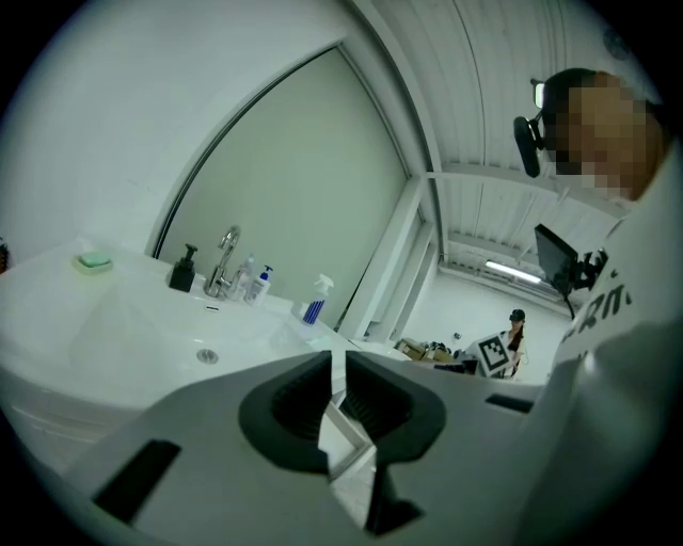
the point at [437, 218] vs the point at [257, 159] nearer camera	The point at [257, 159].
the point at [410, 266] vs the point at [344, 299] nearer camera	The point at [344, 299].
the point at [397, 330] vs the point at [269, 160] nearer camera	The point at [269, 160].
distance camera to the point at [376, 171]	1.24 meters.
